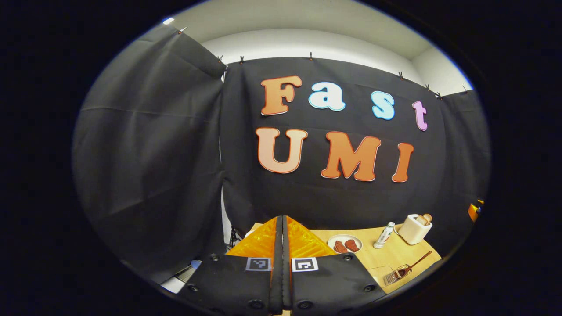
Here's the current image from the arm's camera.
Is the gap between the camera and the surface at (338, 183) smaller than 200 cm? (Y/N)

Y.

Depth to the surface at (285, 63), please. Report lengths in cm. Digits only.

80.9

What's the straight distance from the surface at (290, 159) over to the surface at (216, 155)? Report lengths in cm. Digits only.

51.4

Measure the straight-line distance from the surface at (338, 183) to the surface at (345, 77). Report lengths in cm. Digits only.

80.7

What's the camera depth reading for the surface at (216, 155)? Report lengths in cm. Digits only.

91.2

If I drew a straight line from the surface at (184, 224) to the surface at (318, 212), how long would it be? Report lengths in cm. Digits only.

82.8

